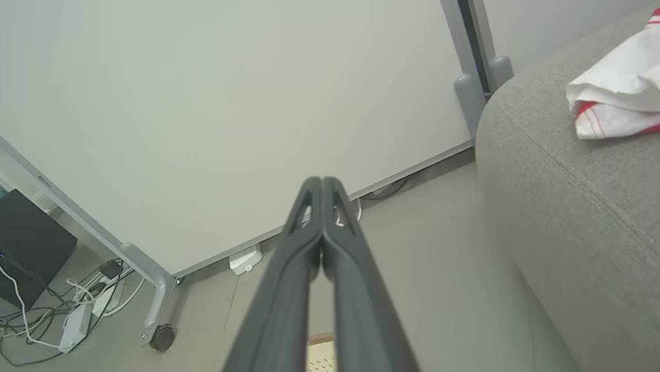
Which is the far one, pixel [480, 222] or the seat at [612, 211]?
Pixel [480, 222]
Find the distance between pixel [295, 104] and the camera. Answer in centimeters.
About 67cm
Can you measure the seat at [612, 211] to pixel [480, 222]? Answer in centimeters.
About 47cm
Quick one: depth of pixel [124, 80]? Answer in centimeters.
About 62cm
